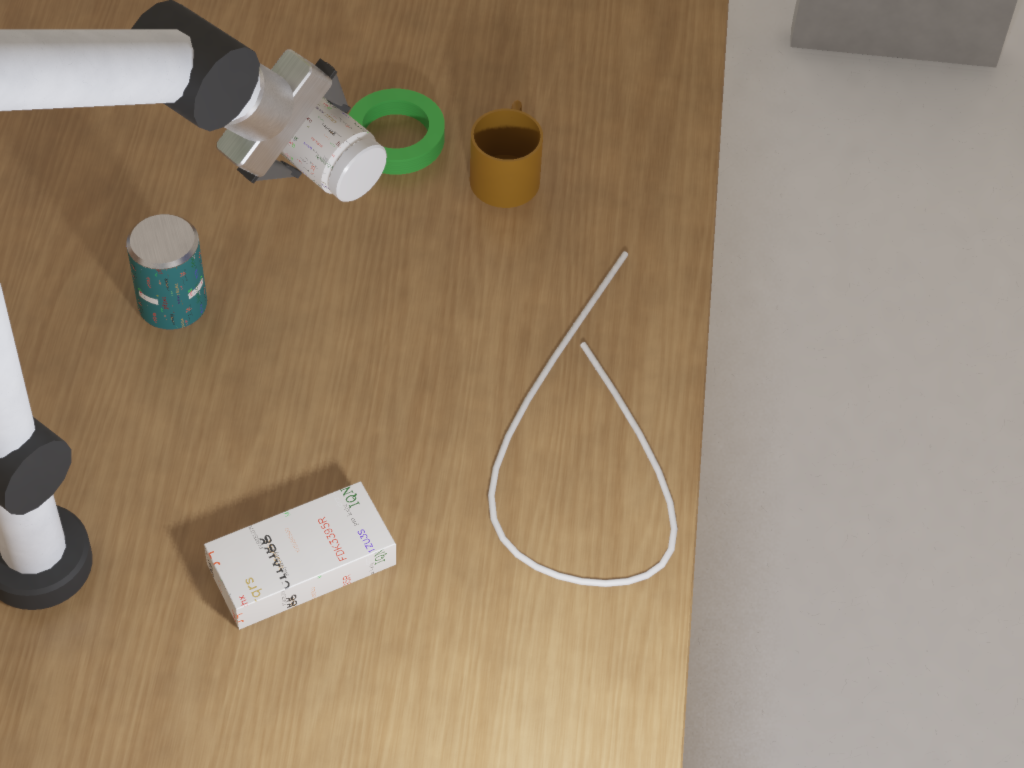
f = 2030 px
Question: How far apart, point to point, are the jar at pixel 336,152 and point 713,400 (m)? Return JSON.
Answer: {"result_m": 1.33}

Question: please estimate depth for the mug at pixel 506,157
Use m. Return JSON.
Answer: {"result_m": 2.32}

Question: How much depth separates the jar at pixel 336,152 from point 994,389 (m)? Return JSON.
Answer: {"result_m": 1.25}

